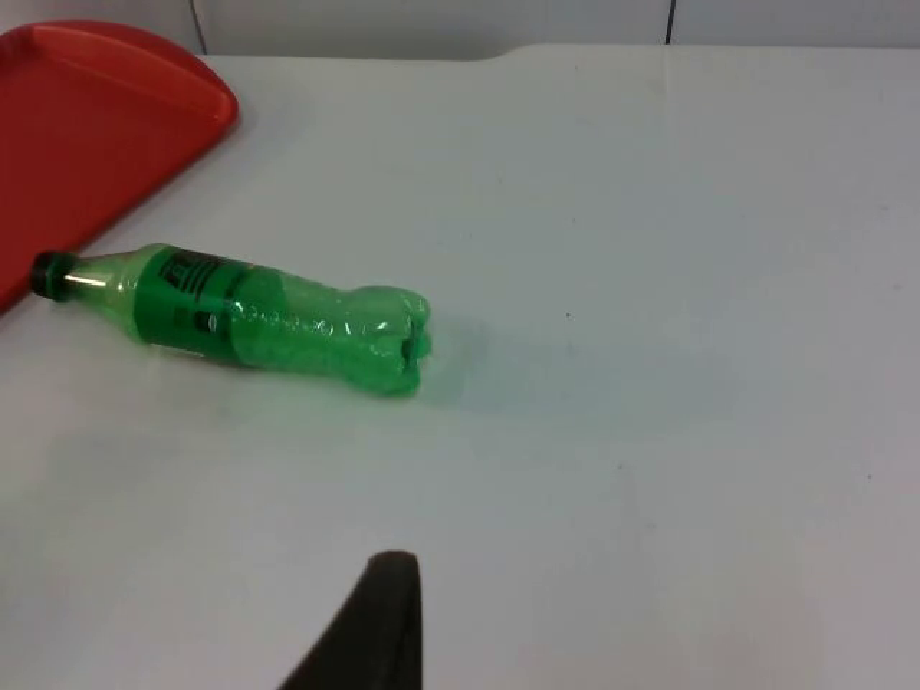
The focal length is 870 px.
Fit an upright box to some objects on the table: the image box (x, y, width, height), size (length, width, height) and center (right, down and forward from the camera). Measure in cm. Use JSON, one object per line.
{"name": "green plastic bottle", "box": [30, 244, 400, 150], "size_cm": [23.4, 4.8, 6.0], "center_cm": [-13.3, -1.3, 49.5]}

